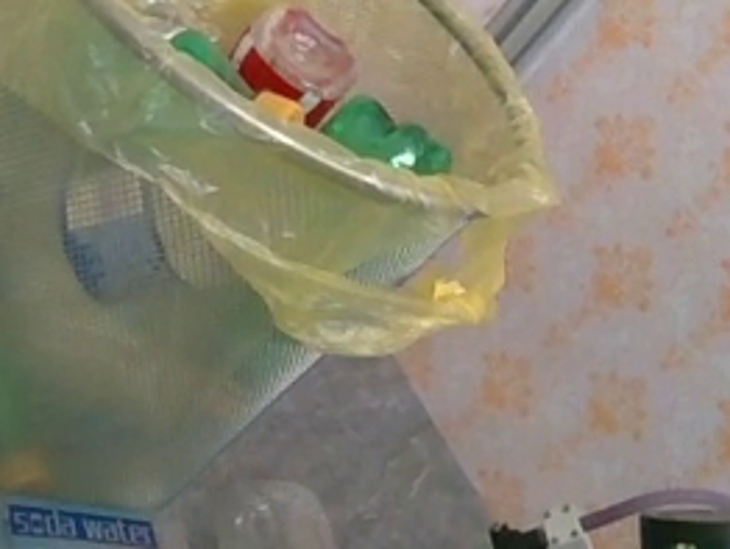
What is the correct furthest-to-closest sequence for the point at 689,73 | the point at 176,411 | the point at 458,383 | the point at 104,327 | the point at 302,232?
the point at 458,383
the point at 689,73
the point at 176,411
the point at 104,327
the point at 302,232

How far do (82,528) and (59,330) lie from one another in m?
0.104

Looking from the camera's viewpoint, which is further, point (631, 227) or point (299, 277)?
point (631, 227)

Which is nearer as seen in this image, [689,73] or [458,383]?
[689,73]

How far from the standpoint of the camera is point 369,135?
0.498 m

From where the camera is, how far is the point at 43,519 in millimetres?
478

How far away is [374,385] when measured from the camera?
838mm

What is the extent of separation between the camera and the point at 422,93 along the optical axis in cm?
57.3

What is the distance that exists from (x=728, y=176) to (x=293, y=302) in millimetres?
470

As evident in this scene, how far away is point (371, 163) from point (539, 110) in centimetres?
52.7

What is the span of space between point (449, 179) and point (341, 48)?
0.186 meters

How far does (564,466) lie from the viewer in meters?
0.852

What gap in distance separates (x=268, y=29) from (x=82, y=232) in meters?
0.183

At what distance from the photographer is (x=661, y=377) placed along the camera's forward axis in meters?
0.809

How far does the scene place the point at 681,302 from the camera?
2.641 ft

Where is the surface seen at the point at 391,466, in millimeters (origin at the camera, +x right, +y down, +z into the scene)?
(17, 134, 778)

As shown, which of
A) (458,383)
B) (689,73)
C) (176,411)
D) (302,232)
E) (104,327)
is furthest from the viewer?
(458,383)

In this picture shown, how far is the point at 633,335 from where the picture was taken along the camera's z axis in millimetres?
826

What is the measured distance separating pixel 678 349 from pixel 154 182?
52.1 centimetres

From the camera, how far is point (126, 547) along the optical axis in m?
0.498

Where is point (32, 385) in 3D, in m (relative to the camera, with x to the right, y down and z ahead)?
(-0.145, 0.049, 0.463)

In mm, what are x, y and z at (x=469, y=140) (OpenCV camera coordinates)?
(47, -63, 538)

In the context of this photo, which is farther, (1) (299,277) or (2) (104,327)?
(2) (104,327)
